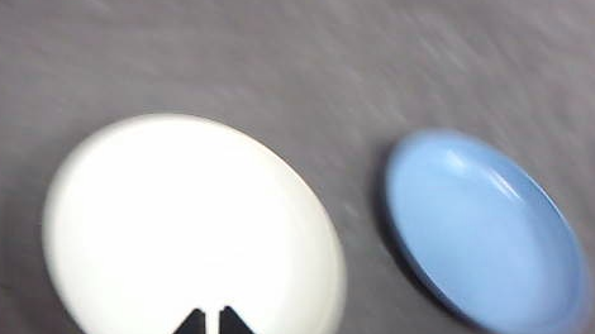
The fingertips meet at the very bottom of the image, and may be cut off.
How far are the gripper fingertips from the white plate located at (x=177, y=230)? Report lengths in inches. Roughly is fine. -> 11 in.
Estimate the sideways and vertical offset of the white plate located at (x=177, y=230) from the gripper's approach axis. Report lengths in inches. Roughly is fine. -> Left 1 in, down 4 in.
